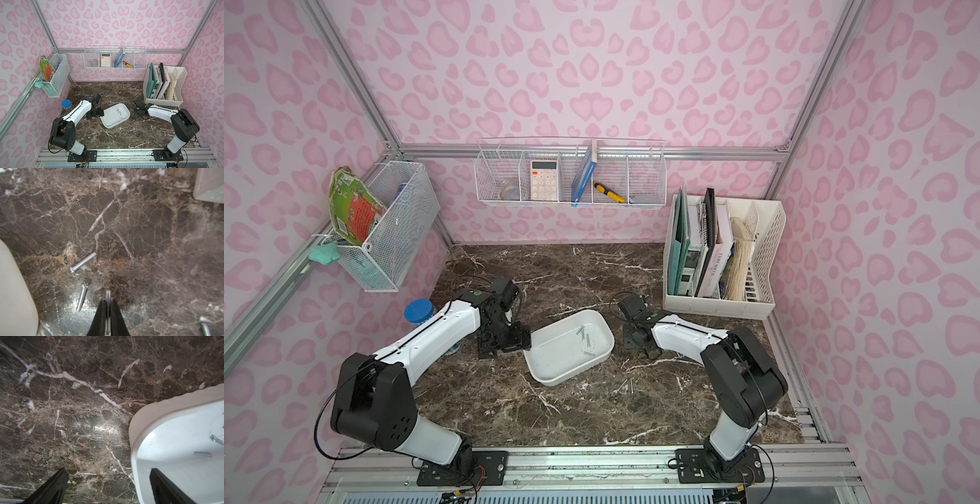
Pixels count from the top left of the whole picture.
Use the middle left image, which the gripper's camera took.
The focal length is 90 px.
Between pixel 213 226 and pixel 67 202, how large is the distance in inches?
6.51

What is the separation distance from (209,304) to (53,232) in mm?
198

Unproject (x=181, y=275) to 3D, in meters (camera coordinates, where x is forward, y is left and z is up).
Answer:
(0.113, -0.079, -0.025)

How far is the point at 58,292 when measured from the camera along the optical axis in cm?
11.2

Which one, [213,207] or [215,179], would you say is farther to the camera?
[213,207]

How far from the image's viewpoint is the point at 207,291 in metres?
0.115

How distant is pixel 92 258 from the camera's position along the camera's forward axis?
0.107m

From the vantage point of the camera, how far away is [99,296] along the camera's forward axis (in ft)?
0.371

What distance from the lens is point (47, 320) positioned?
0.114 meters

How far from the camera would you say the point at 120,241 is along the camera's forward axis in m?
0.110

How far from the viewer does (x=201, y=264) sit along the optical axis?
0.371ft

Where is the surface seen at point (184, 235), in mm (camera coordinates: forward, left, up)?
(111, -81, 18)

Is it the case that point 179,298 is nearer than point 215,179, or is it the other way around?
point 215,179

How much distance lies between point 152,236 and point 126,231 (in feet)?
0.099

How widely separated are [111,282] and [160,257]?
0.063 meters

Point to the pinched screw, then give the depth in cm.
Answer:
[107,294], 11.0 cm

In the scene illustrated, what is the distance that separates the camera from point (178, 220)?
4.34 inches
